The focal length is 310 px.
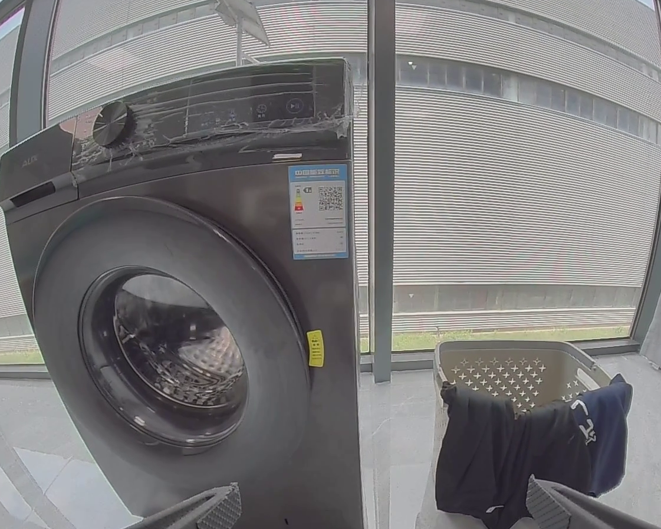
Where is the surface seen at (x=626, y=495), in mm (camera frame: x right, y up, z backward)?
(765, -561, -411)

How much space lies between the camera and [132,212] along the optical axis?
1.147 ft

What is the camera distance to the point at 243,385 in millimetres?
415

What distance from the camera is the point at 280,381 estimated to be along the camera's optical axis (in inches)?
14.62

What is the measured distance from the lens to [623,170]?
104.3 cm

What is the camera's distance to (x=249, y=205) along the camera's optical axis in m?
0.37

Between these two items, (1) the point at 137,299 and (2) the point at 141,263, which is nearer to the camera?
(2) the point at 141,263

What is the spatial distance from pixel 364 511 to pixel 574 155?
1.52m

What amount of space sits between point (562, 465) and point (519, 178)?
106.8 cm

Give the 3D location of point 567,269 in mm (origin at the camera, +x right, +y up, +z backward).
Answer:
(1061, 28, -1154)

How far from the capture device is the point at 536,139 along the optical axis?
1.06 metres

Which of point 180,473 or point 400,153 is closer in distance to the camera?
point 180,473

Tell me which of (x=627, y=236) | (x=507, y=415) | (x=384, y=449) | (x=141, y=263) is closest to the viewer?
(x=141, y=263)

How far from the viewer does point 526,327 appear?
121.8cm

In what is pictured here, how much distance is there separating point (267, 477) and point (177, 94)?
1.960 feet

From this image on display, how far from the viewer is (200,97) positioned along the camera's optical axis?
346 millimetres

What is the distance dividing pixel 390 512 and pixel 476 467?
29.6 cm

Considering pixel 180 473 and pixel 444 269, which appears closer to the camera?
pixel 180 473

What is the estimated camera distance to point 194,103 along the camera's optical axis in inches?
13.64

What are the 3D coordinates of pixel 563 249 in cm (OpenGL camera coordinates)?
(101.3, 11.3, -113.9)

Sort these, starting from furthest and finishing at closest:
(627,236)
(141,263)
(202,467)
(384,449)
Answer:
(627,236) → (384,449) → (202,467) → (141,263)

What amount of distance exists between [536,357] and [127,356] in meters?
0.92

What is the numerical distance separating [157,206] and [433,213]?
999mm
